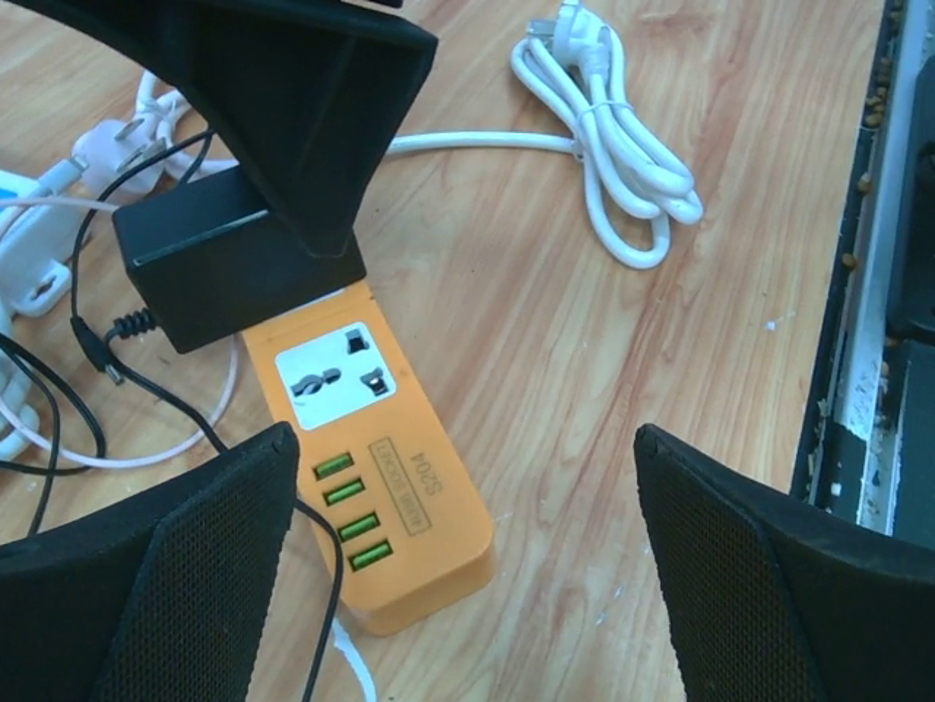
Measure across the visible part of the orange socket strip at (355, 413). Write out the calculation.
Real size ~ 11.4 cm
Edges: (309, 304), (437, 609)
Size in pixels = sqrt((437 - 309)**2 + (609 - 304)**2) = 331 px
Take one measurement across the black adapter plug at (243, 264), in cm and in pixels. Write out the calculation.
Real size ~ 5.2 cm
Edges: (209, 176), (266, 320)
Size in pixels = sqrt((266 - 209)**2 + (320 - 176)**2) = 155 px
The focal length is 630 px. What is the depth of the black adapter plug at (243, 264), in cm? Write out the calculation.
Depth = focal length * real size / size in pixels = 630 * 5.2 / 155 = 21.1 cm
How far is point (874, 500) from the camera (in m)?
0.216
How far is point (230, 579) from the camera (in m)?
0.108
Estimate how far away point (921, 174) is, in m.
0.287
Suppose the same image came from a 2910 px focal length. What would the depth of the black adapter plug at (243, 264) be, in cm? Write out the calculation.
Depth = focal length * real size / size in pixels = 2910 * 5.2 / 155 = 97.6 cm
